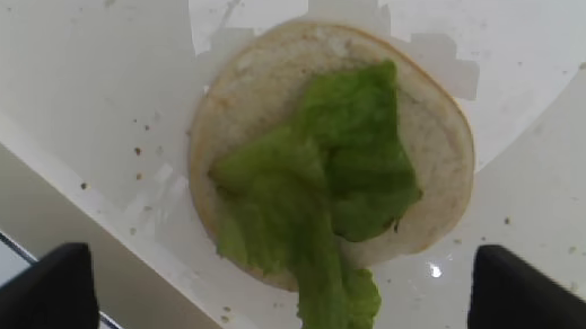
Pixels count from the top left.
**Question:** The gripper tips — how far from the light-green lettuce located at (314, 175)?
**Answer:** 4.2 cm.

